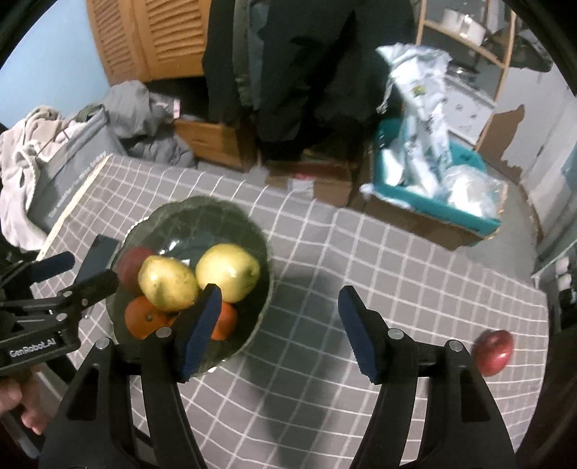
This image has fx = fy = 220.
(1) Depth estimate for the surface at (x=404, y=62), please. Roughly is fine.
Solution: ~268mm
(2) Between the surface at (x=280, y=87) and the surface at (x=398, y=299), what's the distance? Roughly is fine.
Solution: ~440mm
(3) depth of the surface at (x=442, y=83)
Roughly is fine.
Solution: ~323mm
